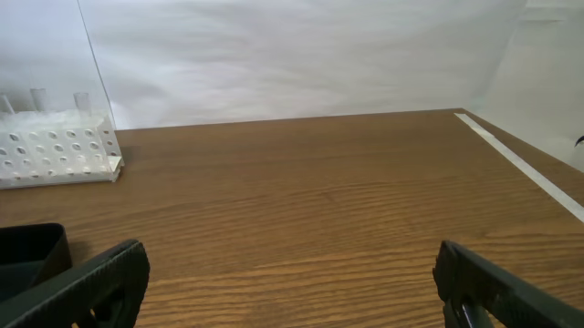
Does the camera see the black tray at pixel column 27, row 248 at a greater distance than the rack at pixel column 55, row 150?
no
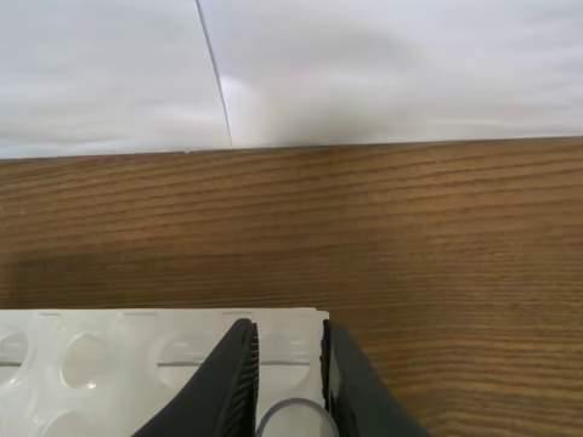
Does the camera see point column 181, row 115 at a greater distance than the rack at pixel column 193, row 334?
yes
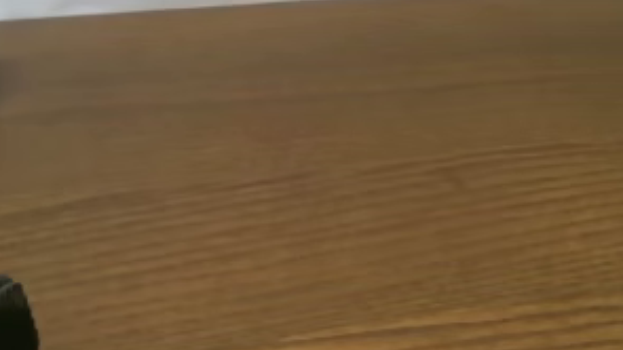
Does the camera see point column 222, row 304 at a greater distance than point column 30, row 157?
no
